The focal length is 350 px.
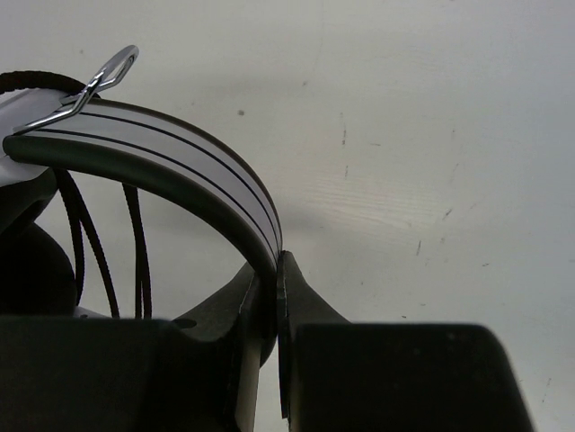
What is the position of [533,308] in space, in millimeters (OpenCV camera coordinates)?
(233, 82, 330)

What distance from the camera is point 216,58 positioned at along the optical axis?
1.260ft

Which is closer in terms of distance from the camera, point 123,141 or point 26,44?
point 123,141

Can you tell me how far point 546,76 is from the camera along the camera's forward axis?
0.33 meters

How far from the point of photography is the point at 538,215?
1.086 feet

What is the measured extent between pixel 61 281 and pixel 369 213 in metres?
0.27

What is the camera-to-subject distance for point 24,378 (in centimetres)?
3.2

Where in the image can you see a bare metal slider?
[91,85]

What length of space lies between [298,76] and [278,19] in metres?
0.07

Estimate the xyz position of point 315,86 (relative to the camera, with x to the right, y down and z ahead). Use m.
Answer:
(0.029, -0.140, 0.367)

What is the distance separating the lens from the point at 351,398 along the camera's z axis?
3.1 centimetres

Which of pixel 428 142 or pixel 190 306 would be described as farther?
pixel 190 306

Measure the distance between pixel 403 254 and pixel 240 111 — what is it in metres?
0.23

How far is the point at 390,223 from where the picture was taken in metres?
0.35

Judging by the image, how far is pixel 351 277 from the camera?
0.36 m

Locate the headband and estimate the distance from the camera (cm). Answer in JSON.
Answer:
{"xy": [193, 180], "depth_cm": 10.2}

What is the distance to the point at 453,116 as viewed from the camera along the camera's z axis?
345mm

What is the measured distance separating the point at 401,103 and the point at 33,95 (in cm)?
32.4

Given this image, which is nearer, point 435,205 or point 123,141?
point 123,141
